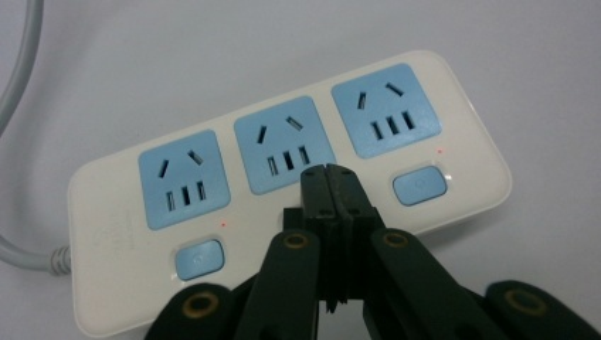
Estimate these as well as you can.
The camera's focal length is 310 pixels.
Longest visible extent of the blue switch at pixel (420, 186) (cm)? That's around 1.7cm.
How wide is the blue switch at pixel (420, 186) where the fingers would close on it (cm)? Around 1.1cm across.
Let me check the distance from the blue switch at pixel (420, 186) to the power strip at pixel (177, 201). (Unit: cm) approx 9.1cm
